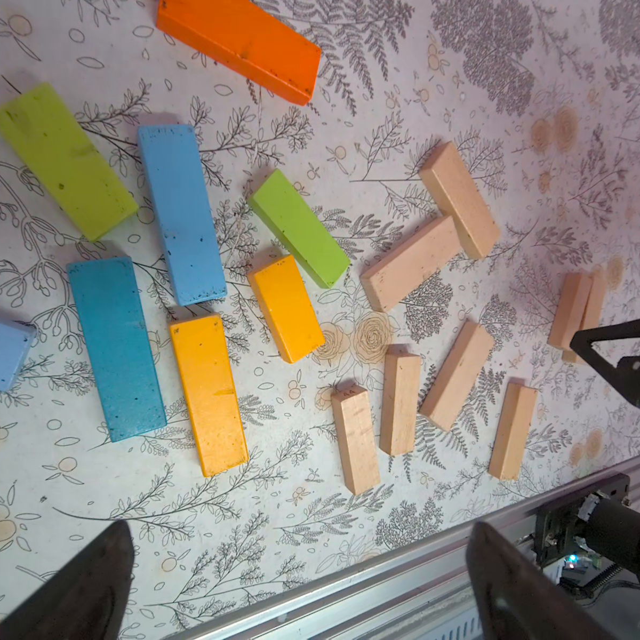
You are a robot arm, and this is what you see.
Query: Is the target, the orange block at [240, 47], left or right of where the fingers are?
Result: Left.
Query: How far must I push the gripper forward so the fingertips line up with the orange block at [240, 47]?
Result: 7.0 inches.
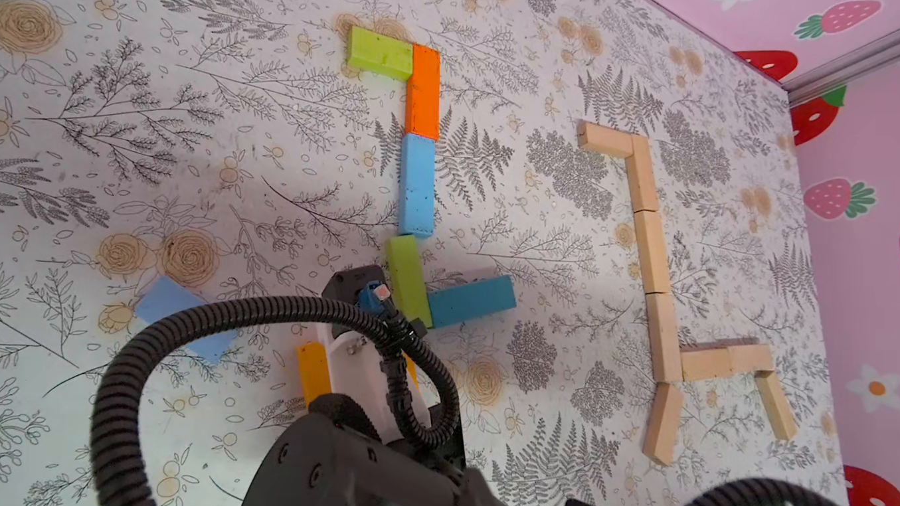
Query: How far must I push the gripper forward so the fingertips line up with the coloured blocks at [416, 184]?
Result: 11.8 inches.
